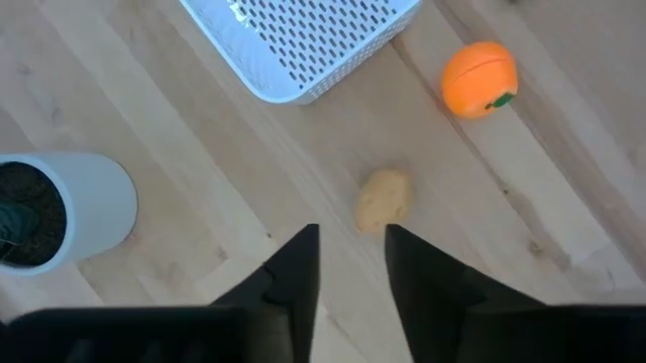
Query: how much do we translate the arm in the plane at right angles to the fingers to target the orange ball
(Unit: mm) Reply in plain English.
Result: Adjust 98 millimeters to the right and 49 millimeters up.
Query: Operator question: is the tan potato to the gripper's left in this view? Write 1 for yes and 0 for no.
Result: 0
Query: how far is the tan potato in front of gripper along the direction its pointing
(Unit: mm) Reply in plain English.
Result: 148 millimeters ahead.
